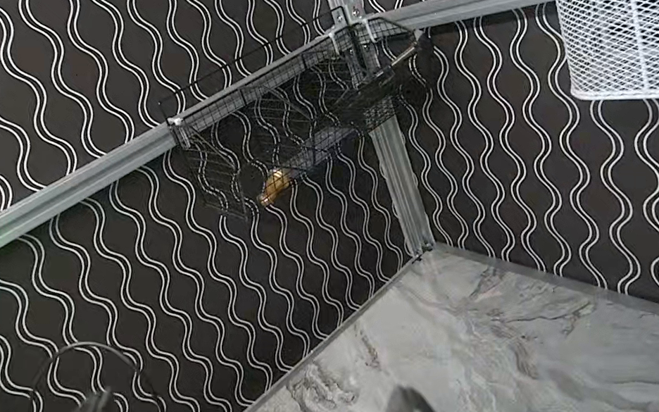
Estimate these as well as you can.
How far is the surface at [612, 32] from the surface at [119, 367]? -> Around 654 mm, point to point.
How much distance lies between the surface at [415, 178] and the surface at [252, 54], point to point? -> Roughly 381 mm.
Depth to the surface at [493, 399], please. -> Approximately 617 mm.
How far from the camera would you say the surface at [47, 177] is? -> It's roughly 530 mm from the lens.
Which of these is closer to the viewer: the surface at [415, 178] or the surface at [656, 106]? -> The surface at [656, 106] is closer to the camera.
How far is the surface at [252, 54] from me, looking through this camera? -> Maybe 690 mm.
